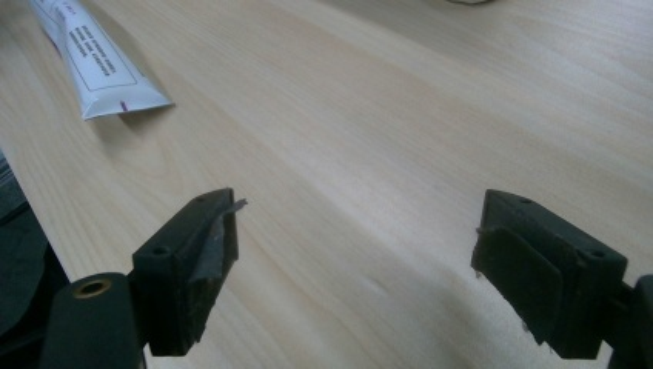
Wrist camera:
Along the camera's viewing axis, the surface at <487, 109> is 16 centimeters out.
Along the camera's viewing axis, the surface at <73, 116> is 22 centimeters out.
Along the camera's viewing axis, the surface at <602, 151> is 14 centimeters out.
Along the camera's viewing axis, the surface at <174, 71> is 22 centimeters out.
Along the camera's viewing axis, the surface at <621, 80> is 15 centimeters out.
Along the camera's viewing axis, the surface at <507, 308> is 12 centimeters out.
